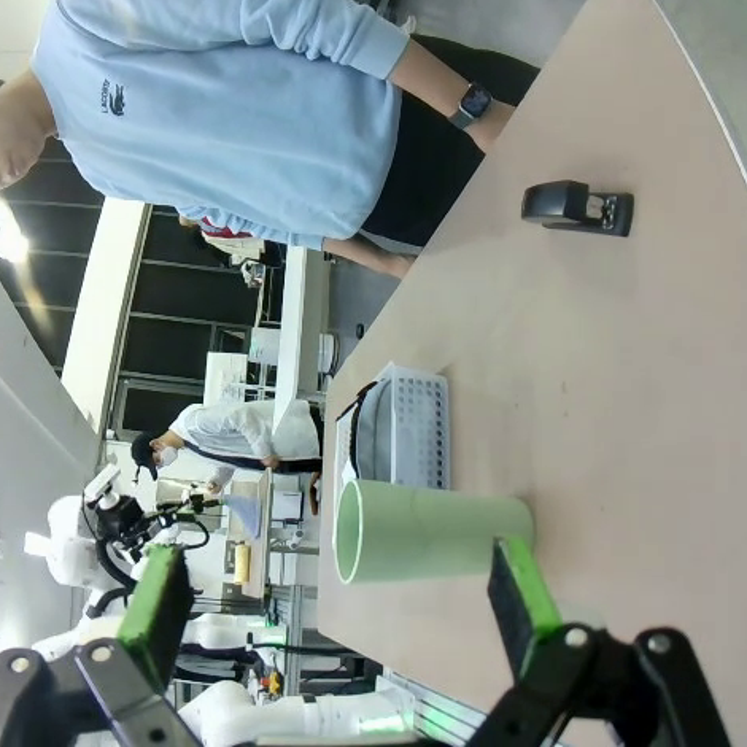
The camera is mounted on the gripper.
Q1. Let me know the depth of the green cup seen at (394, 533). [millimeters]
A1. approx. 424 mm

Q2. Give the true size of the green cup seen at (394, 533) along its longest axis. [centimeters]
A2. approx. 17.4 cm

